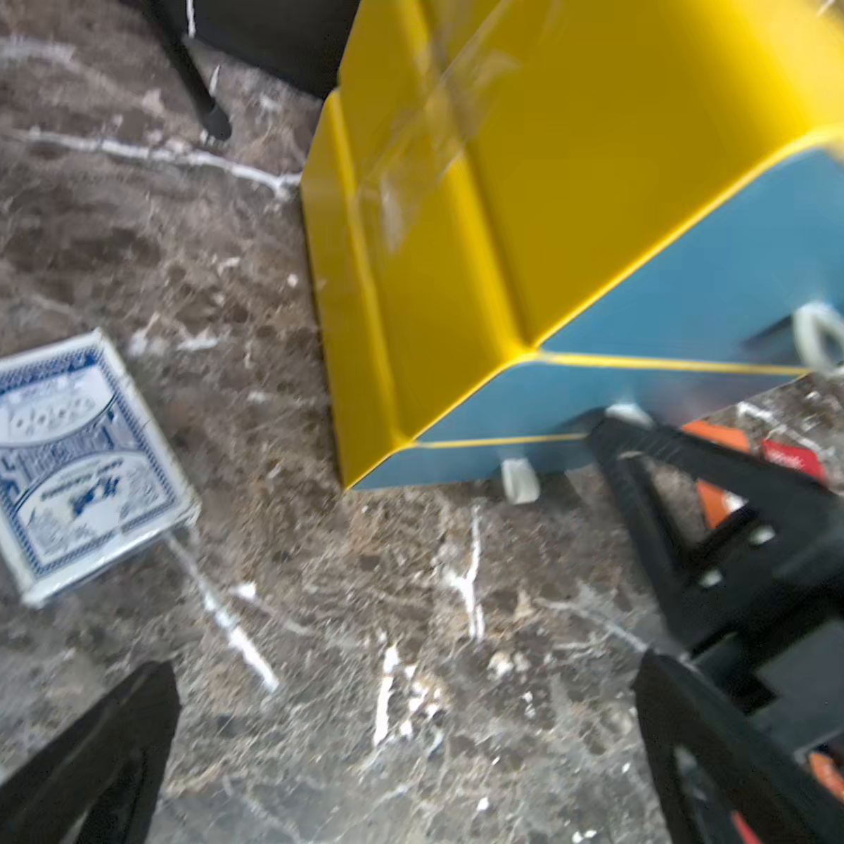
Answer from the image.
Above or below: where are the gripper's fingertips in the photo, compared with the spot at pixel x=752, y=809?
In the photo, the gripper's fingertips are above the spot at pixel x=752, y=809.
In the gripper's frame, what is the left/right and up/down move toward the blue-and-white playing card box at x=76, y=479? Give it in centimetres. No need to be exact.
The sideways and vertical offset from the gripper's axis to the blue-and-white playing card box at x=76, y=479 is 13 cm left and 2 cm down.
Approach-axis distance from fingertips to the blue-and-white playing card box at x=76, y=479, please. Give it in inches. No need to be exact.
Around 4 in forward.
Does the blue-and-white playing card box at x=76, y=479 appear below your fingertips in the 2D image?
No.
